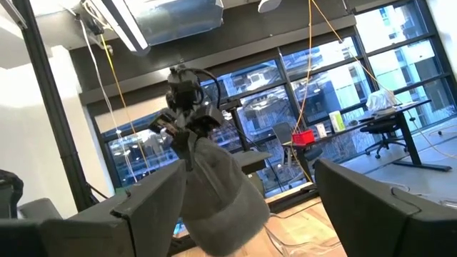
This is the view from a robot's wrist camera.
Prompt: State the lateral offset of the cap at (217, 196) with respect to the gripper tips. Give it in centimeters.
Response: 4.0 centimeters left.

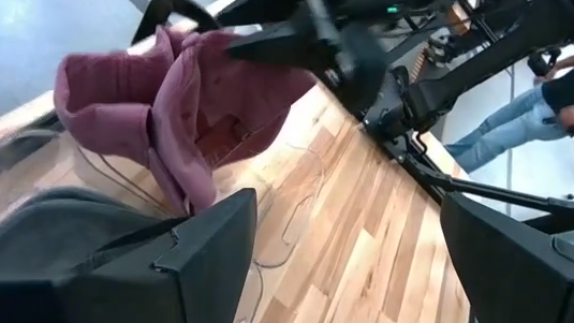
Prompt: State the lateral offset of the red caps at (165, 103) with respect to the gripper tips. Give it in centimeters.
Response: 13.7 centimeters left.

